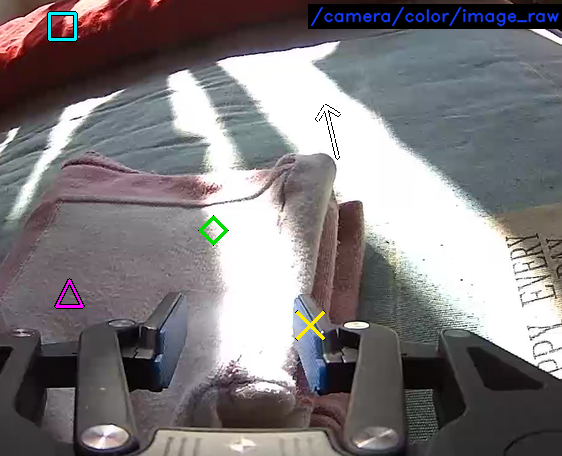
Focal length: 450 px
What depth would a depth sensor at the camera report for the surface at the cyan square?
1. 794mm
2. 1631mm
1
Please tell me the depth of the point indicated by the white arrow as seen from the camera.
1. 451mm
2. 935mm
1
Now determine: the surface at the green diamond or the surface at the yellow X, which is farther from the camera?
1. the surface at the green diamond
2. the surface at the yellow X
1
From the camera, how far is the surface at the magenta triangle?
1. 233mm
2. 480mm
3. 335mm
1
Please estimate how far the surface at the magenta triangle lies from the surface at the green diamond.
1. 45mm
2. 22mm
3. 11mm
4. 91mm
4
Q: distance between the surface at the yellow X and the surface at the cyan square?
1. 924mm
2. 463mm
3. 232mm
1
